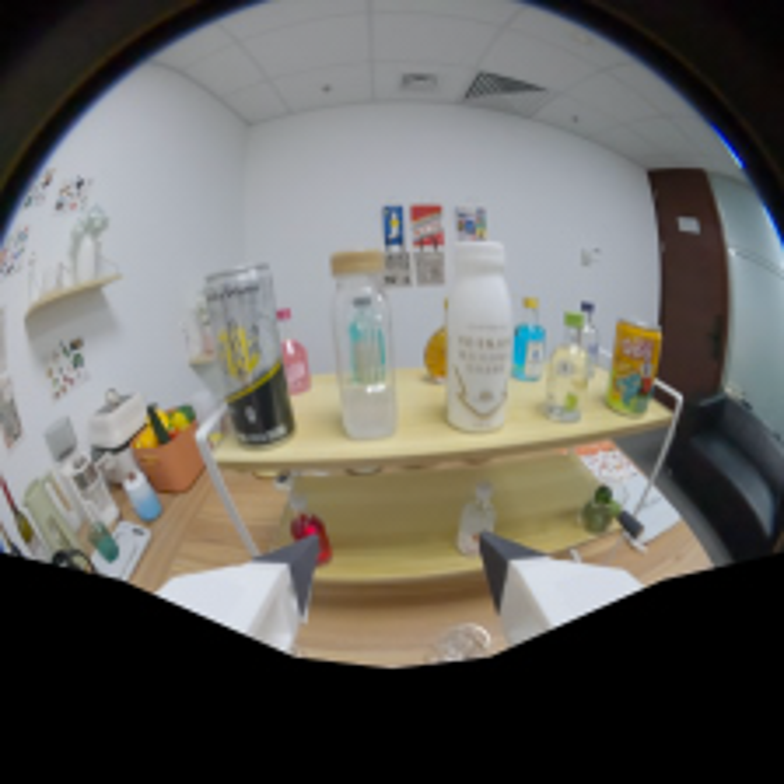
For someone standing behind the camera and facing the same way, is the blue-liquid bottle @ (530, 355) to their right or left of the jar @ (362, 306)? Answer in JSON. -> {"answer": "right"}
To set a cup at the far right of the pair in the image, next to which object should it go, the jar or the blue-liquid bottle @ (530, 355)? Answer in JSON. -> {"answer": "the blue-liquid bottle"}
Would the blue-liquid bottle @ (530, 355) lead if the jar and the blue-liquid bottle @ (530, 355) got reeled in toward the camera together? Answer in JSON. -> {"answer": "no"}
